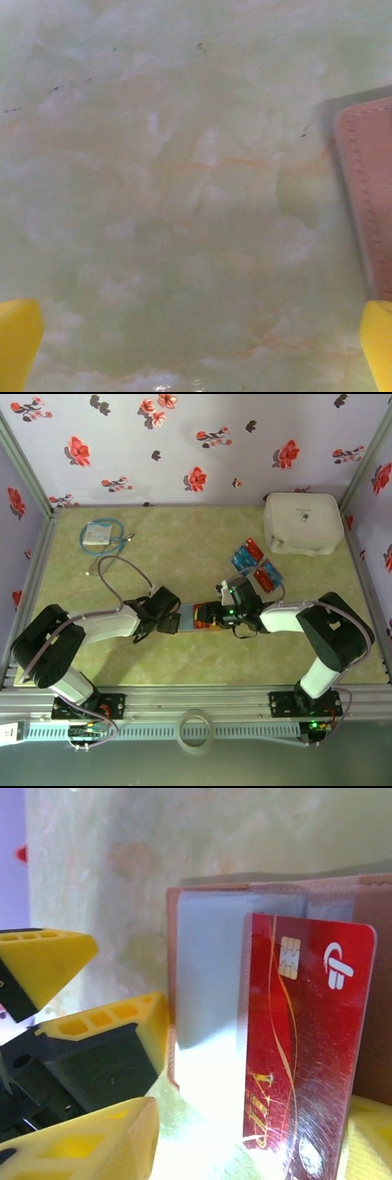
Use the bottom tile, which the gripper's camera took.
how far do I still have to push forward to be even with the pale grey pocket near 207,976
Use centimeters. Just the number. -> 4.9
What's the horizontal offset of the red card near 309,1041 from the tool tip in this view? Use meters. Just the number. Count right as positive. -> 0.017
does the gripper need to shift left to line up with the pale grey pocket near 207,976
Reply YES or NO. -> YES.
